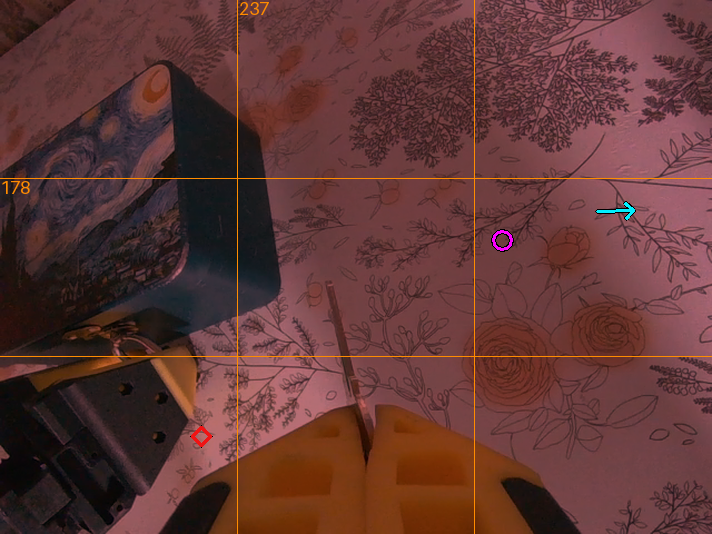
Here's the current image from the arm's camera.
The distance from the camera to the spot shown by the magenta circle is 8.0 inches.
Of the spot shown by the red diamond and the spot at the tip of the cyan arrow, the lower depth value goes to the spot at the tip of the cyan arrow.
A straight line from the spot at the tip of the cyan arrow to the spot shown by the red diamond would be 10.0 inches long.
